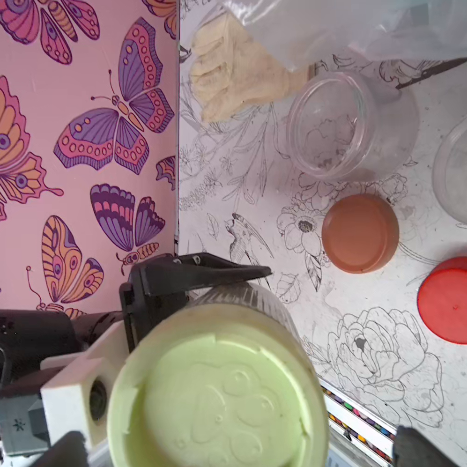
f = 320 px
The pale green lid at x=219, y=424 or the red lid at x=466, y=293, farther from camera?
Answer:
the red lid
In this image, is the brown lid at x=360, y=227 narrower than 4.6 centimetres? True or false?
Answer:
false
